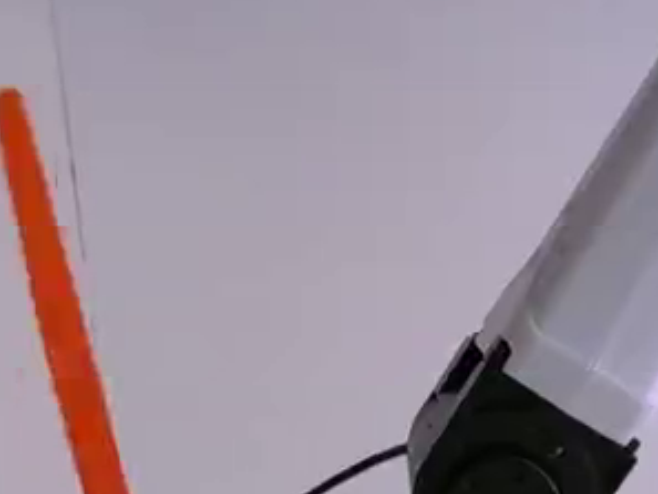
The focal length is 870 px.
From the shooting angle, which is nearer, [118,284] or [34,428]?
[34,428]

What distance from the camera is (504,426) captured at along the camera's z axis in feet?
0.882

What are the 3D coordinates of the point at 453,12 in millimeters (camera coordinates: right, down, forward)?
(109, -206, 778)

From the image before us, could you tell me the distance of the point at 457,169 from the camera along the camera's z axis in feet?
2.652

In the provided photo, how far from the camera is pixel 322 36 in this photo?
0.787m

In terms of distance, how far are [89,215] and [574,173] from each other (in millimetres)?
455

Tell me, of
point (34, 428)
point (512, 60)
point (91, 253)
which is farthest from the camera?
point (91, 253)

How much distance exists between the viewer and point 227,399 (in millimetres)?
867

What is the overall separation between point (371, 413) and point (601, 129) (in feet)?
1.147

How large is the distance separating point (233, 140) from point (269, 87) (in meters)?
0.058

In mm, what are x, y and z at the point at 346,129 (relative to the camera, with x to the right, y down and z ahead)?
(16, -106, 804)

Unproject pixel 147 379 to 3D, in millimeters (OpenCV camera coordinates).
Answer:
(-181, 133, 863)

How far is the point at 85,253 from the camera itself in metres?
0.837

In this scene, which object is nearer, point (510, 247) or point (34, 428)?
point (34, 428)

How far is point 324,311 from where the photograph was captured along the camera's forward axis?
33.19 inches

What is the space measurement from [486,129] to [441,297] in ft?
0.537

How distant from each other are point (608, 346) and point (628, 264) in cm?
2.6

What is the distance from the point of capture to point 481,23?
2.557 ft

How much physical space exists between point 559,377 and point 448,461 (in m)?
0.044

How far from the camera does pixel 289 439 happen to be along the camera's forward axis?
0.875 m

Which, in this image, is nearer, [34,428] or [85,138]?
[34,428]

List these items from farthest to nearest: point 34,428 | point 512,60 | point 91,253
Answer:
point 91,253
point 512,60
point 34,428

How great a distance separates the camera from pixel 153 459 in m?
0.883
